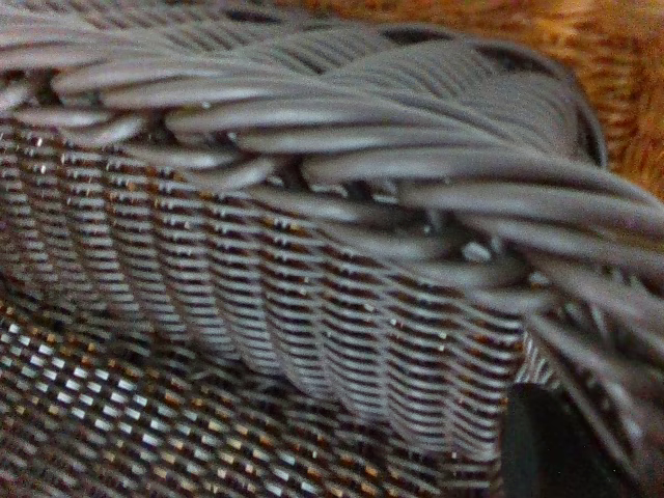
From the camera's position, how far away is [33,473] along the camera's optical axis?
0.845 ft

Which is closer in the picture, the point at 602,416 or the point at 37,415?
the point at 602,416

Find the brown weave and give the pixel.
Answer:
(623, 62)

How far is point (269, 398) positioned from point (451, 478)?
0.249ft

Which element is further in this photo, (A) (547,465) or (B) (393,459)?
(B) (393,459)

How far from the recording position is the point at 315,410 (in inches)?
9.65

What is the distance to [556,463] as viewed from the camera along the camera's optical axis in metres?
0.094

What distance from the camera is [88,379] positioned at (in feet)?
0.889

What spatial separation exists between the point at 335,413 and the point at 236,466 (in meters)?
0.043

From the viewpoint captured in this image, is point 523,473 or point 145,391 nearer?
point 523,473

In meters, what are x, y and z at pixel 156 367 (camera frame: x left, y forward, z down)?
(0.072, 0.267, 0.048)

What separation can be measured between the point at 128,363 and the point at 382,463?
4.55 inches

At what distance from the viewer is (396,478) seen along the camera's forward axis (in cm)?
22.8

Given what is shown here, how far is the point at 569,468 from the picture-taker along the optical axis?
0.093 meters

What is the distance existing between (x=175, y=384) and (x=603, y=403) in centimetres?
19.4

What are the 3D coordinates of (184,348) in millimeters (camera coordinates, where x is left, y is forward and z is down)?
(60, 265, 39)

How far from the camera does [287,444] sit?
0.794ft

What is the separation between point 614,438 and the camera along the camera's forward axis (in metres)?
0.105
